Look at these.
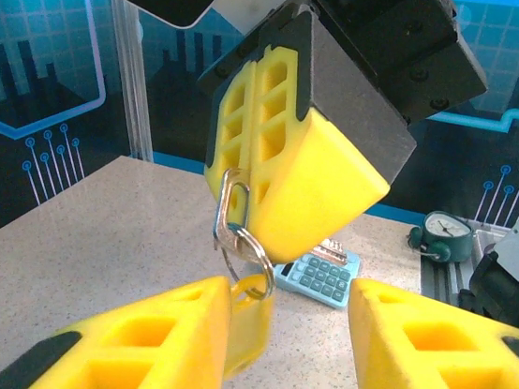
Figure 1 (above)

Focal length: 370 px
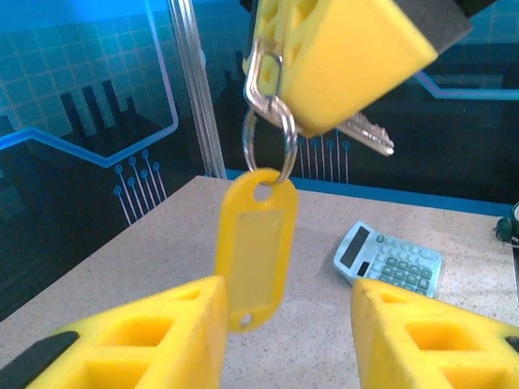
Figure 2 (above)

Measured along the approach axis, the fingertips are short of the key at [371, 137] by 32 mm.
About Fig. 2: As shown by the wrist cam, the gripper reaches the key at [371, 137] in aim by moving up.
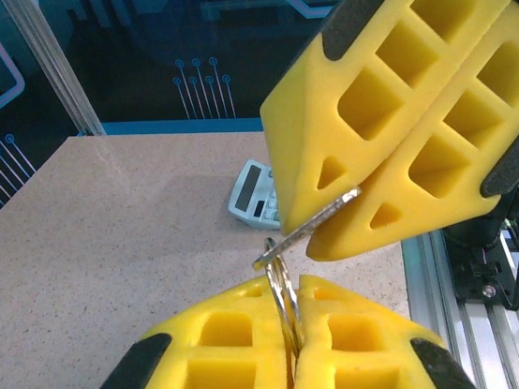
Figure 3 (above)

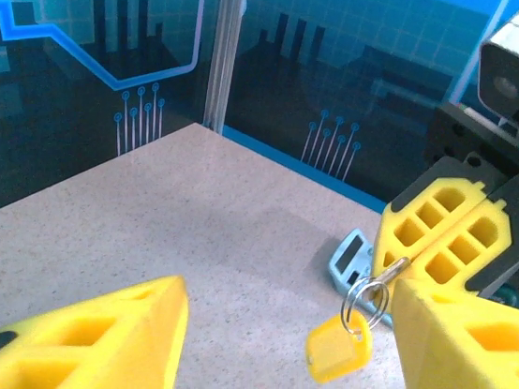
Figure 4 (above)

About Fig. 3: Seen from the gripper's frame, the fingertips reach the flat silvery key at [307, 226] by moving 4 mm right, 30 mm up and 10 mm back.
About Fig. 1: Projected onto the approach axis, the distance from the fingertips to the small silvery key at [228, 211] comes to 18 mm.
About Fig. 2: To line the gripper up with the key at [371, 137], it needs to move 24 mm right.
